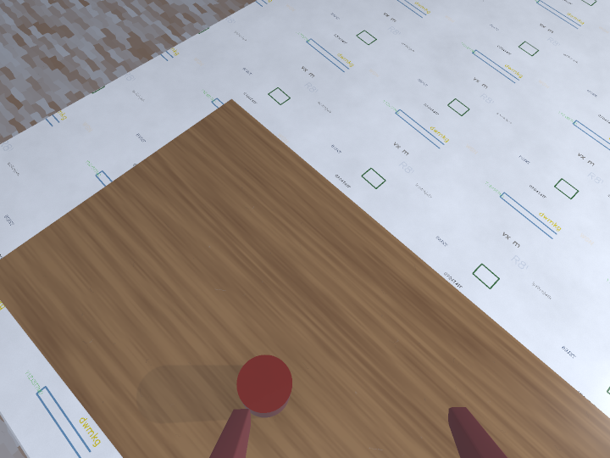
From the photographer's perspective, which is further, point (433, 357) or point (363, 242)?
point (363, 242)

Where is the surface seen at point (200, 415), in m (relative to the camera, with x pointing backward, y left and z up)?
(-0.387, 0.089, -0.158)

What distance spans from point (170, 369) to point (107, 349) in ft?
0.199

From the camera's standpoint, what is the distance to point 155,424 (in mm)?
382

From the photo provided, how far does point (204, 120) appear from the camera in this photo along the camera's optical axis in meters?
0.526

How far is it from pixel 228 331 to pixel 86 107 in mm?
313

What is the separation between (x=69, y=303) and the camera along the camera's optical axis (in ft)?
1.387

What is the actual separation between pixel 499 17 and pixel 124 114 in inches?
20.45

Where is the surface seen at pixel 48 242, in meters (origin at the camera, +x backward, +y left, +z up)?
(-0.448, 0.252, -0.014)

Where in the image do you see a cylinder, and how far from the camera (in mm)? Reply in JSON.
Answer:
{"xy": [264, 385], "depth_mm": 355}

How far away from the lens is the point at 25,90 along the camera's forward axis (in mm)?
1593

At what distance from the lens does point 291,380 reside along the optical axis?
35.8cm

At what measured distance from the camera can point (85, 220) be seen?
46.1cm

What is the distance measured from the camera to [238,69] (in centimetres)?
56.4

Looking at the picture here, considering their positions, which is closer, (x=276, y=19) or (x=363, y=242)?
(x=363, y=242)

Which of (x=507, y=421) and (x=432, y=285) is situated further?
(x=432, y=285)

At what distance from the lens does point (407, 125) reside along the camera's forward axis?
54.2cm
